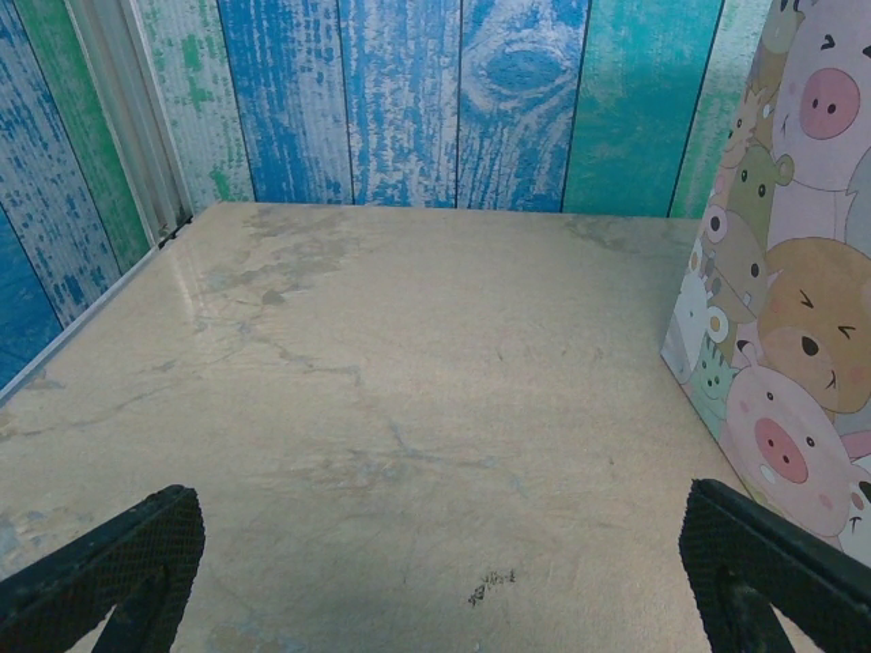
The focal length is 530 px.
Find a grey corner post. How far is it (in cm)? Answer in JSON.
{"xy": [129, 123], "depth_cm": 43.3}
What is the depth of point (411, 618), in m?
0.191
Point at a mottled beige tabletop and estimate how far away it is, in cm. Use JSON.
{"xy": [381, 340], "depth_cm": 32.1}
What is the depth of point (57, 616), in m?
0.063
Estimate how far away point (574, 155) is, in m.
0.454
